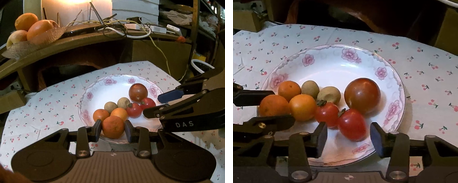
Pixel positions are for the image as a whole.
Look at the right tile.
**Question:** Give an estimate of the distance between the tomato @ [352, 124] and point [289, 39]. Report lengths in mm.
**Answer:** 251 mm

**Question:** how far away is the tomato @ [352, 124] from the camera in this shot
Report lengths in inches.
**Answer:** 6.5 in

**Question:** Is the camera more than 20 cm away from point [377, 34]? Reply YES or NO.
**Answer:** YES

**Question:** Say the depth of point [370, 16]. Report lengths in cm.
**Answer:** 33.9 cm

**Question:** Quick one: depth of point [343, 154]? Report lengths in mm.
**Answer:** 162 mm

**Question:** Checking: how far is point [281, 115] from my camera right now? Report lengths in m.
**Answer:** 0.157 m

